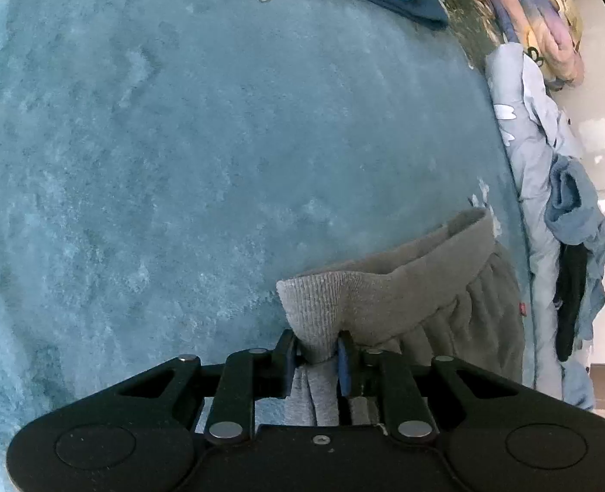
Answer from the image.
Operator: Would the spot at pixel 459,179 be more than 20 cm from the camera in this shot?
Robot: Yes
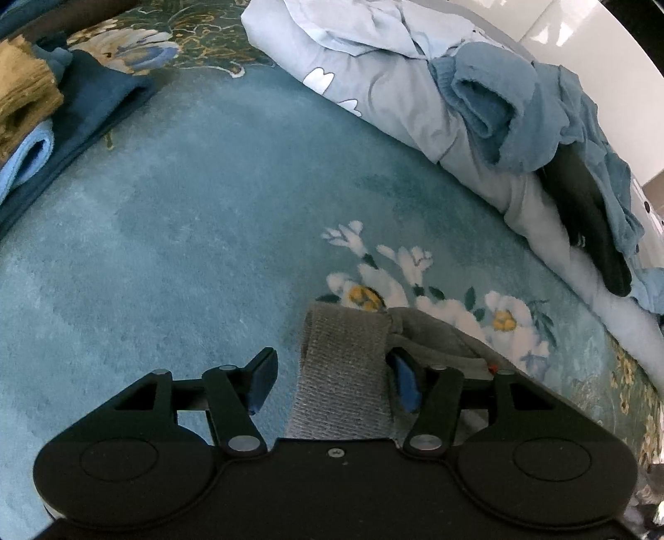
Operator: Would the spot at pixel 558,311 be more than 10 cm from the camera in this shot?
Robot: Yes
